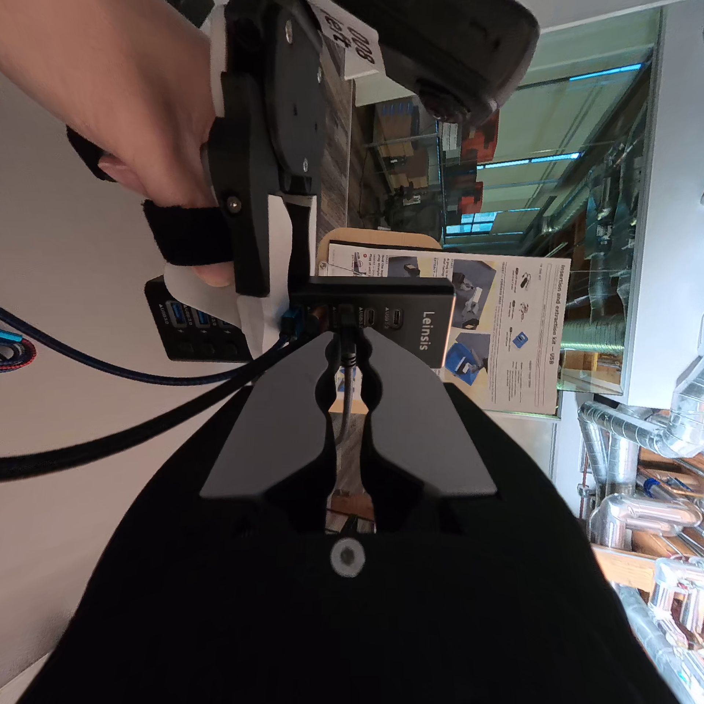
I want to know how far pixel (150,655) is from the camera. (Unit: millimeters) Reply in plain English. The camera sees pixel (150,655) at a depth of 40 millimeters.
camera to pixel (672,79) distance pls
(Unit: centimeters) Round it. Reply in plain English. Along the camera's viewing axis, pixel (672,79) is 214 centimeters out.
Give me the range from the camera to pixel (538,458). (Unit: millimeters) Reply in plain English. The estimated depth of pixel (538,458) from the camera is 3723 millimeters.
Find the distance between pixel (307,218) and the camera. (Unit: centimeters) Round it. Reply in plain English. From where the picture was taken, pixel (307,218) is about 16 centimeters away.
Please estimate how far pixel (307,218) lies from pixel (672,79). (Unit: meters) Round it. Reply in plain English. Pixel (307,218) and pixel (672,79) sit about 3.60 meters from each other.
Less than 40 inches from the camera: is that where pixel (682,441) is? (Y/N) N
